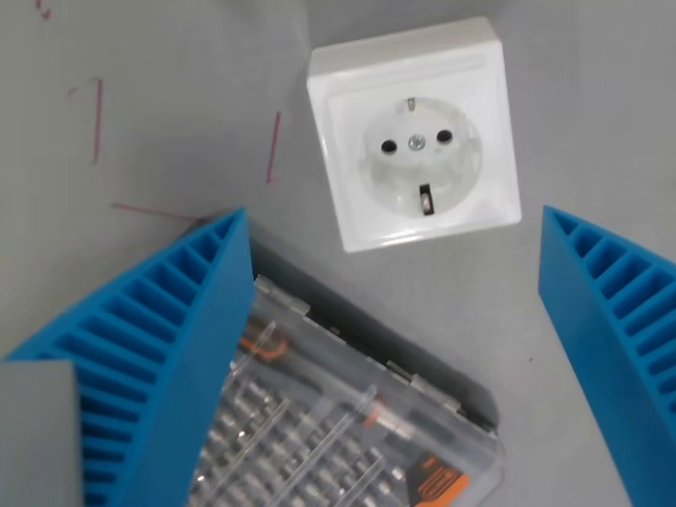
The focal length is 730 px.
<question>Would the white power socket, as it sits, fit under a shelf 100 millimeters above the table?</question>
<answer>Yep</answer>
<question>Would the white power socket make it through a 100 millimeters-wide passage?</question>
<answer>Yep</answer>
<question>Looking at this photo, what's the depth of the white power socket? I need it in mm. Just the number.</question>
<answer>246</answer>
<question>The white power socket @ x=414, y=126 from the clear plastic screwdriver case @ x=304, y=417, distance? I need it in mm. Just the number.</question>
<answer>139</answer>
